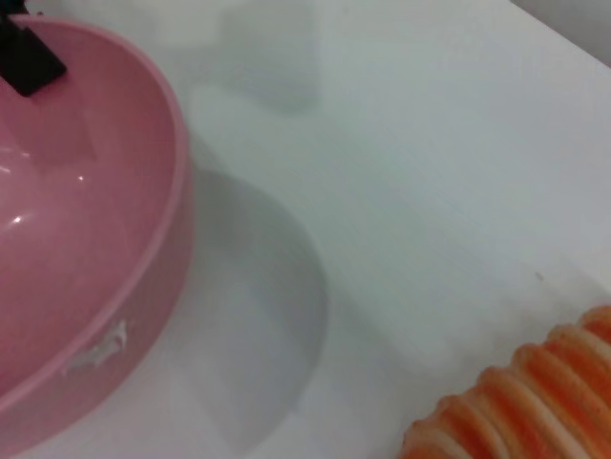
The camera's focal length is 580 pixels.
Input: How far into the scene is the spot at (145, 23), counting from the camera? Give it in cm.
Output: 31.3 centimeters
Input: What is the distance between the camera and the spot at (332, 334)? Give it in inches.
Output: 8.5 inches
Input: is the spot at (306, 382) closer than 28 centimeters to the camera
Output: Yes
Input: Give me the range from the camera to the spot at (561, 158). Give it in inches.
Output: 10.4 inches
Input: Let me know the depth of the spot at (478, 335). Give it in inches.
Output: 8.5 inches
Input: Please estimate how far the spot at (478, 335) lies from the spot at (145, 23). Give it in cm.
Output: 23.4 centimeters
